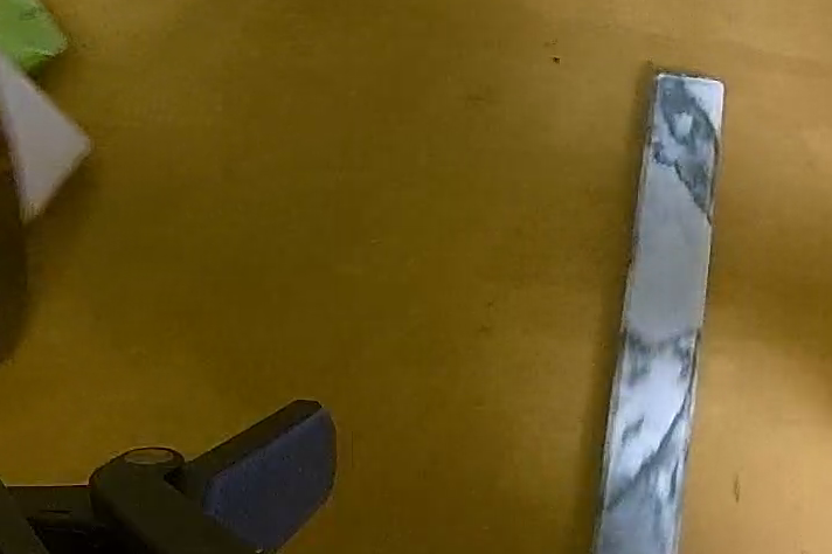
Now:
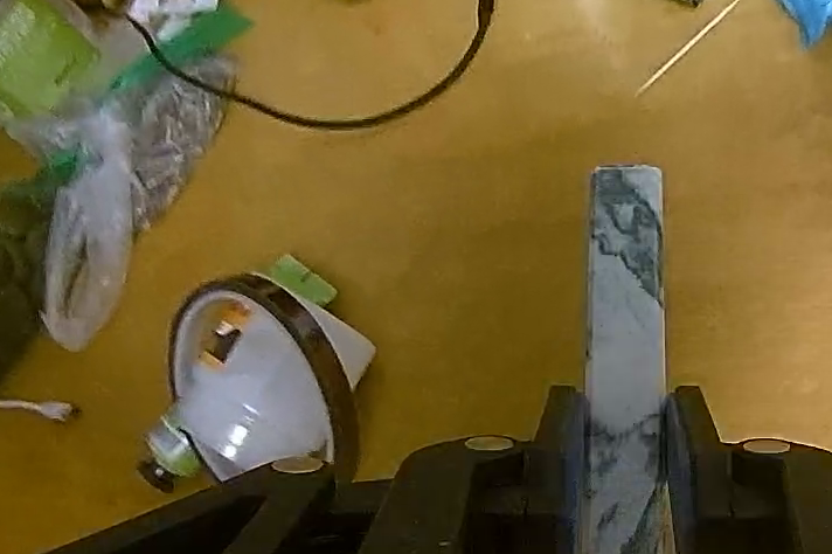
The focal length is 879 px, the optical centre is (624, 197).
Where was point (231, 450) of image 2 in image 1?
out of view
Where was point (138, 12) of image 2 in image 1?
out of view
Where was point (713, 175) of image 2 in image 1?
[651, 2]
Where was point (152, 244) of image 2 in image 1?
out of view
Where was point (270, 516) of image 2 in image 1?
on the gripper
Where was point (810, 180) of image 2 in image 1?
[793, 51]
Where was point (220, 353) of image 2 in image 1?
out of view
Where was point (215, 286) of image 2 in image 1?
out of view
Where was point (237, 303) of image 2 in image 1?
out of view
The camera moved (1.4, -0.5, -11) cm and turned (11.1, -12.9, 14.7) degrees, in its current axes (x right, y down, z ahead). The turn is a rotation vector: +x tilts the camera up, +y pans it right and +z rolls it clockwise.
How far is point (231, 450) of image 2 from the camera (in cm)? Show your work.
Match in image 1: out of view, so can't triangulate
Depth ≈ 26.1 cm
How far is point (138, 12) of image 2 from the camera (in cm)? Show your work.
Match in image 1: out of view, so can't triangulate
Depth ≈ 49.8 cm
